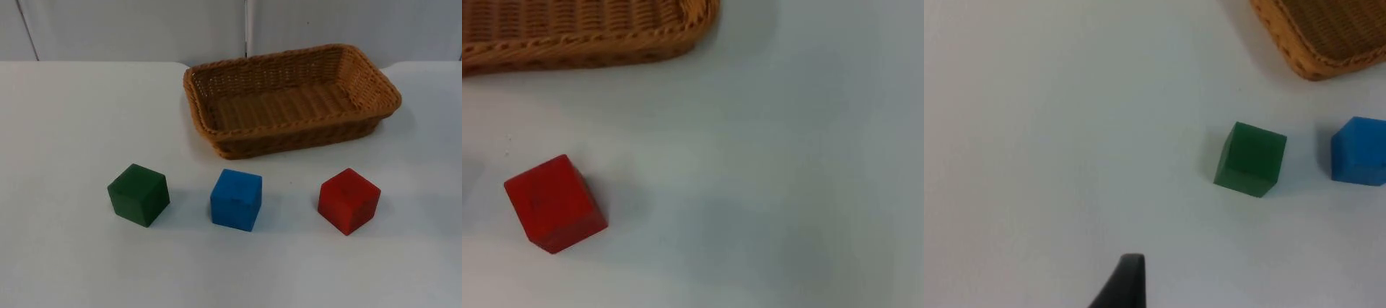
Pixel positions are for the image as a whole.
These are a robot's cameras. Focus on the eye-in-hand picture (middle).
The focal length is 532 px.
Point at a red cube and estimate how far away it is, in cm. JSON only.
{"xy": [554, 202], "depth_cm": 38.3}
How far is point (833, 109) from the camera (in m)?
0.458
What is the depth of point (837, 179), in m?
0.440
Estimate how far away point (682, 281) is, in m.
0.415
